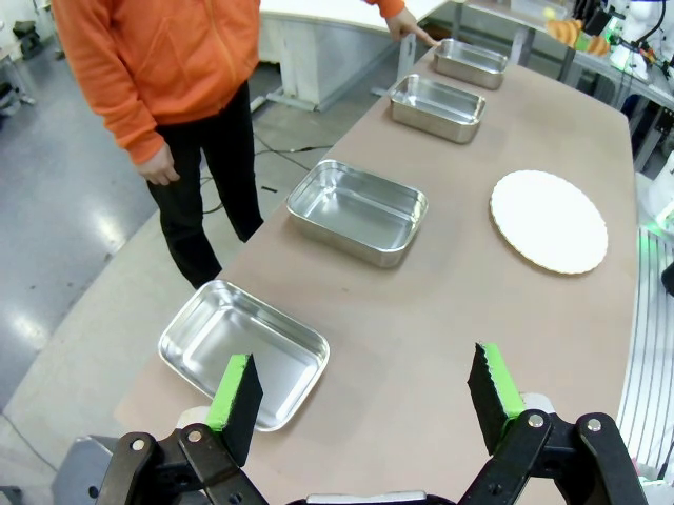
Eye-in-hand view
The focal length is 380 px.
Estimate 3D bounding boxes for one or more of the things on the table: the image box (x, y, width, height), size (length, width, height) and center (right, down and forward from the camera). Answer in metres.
- rectangular metal tray: [158, 280, 172, 151], [0.181, 0.128, 0.047], [-0.114, 0.122, 0.439] m
- rectangular metal tray: [288, 160, 140, 107], [0.181, 0.135, 0.051], [0.027, -0.056, 0.561] m

